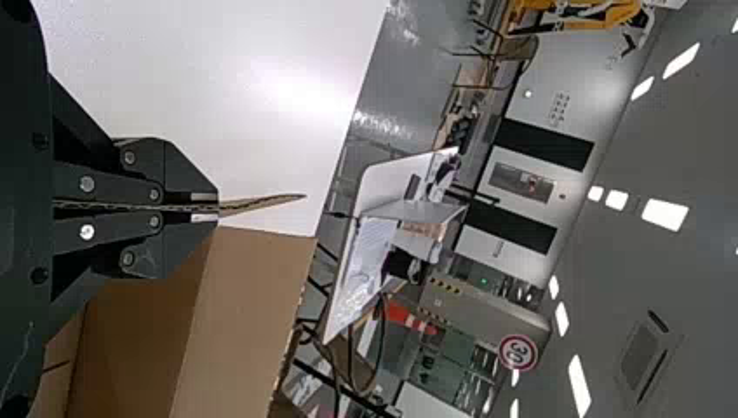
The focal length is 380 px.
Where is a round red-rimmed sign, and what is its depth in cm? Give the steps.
Position in the image: (519, 350)
Edge pixels: (498, 352), (536, 352)
Apparent size = 536 − 498 = 38 px
True size ≈ 43.4 cm
Distance = focal length × true size / apparent size = 380 × 43.4 / 38 = 434.0 cm
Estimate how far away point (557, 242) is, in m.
9.214
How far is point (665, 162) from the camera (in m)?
4.941
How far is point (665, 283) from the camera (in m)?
3.682
